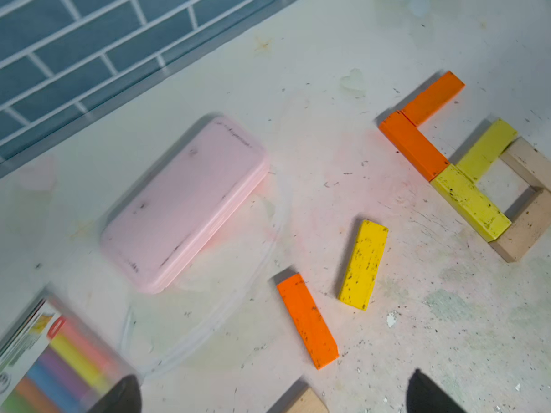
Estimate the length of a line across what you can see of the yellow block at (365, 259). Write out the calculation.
Physical span ≈ 8.7 cm
Opposite edges: (351, 305), (377, 224)
Span in the image = √((377 - 351)² + (305 - 224)²) = 85 px
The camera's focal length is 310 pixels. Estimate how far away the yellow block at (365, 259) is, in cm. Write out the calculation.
Depth = focal length × physical span / span in the image = 310 × 8.7 / 85 = 31.7 cm
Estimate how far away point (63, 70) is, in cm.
33.6
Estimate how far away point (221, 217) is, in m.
0.332
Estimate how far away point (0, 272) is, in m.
0.346
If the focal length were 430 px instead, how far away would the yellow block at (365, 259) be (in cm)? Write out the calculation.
Depth = focal length × physical span / span in the image = 430 × 8.7 / 85 = 44.0 cm
